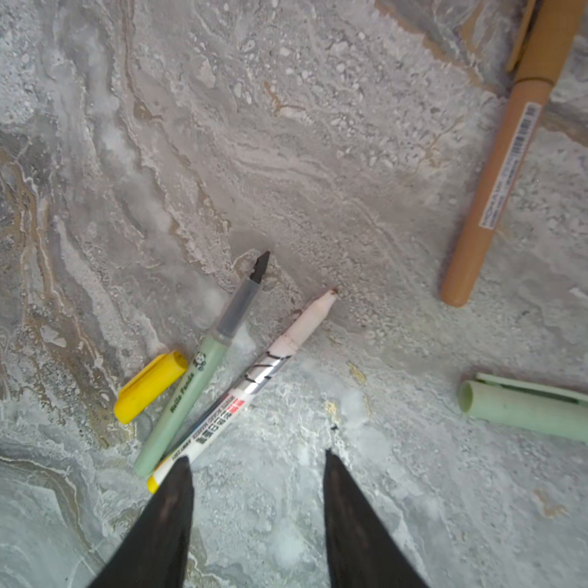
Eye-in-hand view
**To extend this photo's scene beyond the green cap at (540, 409), continuing away from the gripper, should I add canvas on the left or right edge?**
right

**Which way should the wrist camera pan, right or left, to bring the green cap at (540, 409) to the middle of the image?**
right

